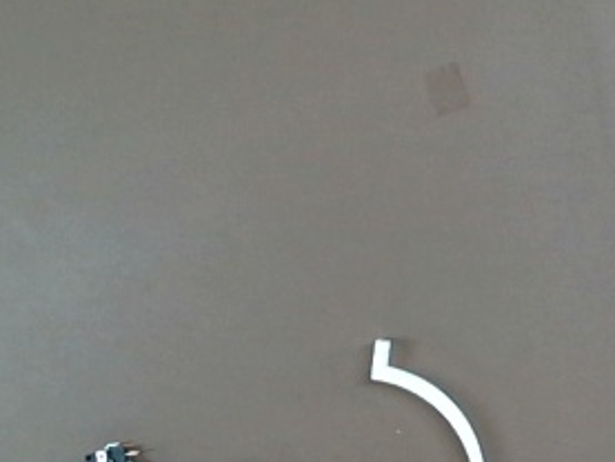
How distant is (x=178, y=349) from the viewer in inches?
22.97

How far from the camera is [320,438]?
564 millimetres

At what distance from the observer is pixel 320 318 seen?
56.8 cm

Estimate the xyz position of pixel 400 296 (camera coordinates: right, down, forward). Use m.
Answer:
(0.061, 0.043, 0.559)

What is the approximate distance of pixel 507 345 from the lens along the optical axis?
0.545 metres

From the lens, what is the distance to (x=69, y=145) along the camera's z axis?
603 mm

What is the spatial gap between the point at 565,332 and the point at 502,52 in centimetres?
18.2

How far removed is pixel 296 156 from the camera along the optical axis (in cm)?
57.5

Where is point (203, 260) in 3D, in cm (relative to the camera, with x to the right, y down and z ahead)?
(-6.7, 2.1, 58.3)

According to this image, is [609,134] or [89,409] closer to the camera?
[609,134]

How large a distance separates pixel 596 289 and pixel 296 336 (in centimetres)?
19.8

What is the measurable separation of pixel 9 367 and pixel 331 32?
308mm

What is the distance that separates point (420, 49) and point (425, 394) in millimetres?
219

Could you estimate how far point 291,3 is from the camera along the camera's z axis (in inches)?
22.84

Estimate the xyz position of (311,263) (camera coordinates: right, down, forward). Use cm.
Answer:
(0.4, 2.2, 57.0)

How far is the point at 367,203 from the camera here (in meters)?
0.566

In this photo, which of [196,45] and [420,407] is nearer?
[420,407]

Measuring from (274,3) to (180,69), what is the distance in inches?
2.90

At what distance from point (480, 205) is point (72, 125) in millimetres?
271

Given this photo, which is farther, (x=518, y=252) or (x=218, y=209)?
(x=218, y=209)

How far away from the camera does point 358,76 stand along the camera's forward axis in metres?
0.570
